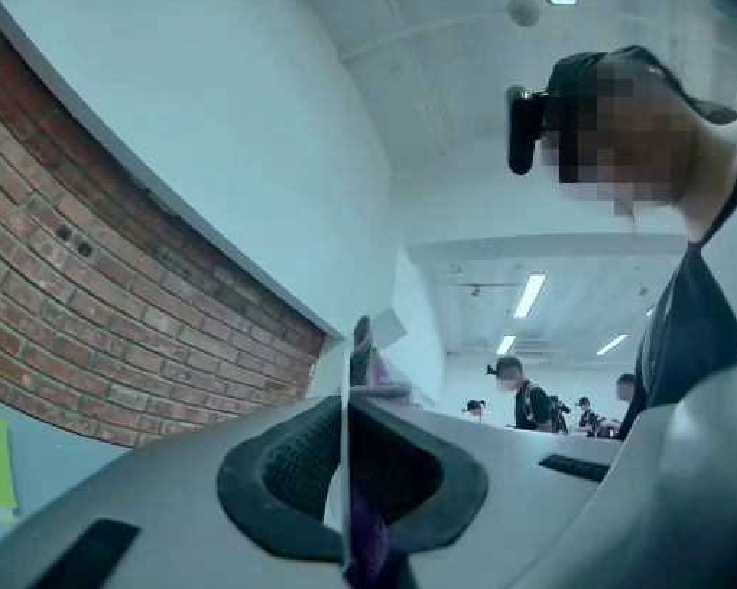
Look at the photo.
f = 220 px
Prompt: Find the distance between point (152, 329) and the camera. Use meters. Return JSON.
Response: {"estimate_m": 0.44}

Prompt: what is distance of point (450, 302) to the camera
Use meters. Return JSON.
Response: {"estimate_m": 3.79}

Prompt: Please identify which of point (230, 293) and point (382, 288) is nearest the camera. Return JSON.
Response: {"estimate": "point (230, 293)"}

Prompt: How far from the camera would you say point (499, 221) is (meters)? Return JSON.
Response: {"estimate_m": 1.30}

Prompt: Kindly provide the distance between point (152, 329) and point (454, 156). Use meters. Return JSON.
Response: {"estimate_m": 2.38}

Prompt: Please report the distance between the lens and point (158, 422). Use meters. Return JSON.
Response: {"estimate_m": 0.41}

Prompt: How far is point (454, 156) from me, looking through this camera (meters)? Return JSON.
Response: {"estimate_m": 1.77}

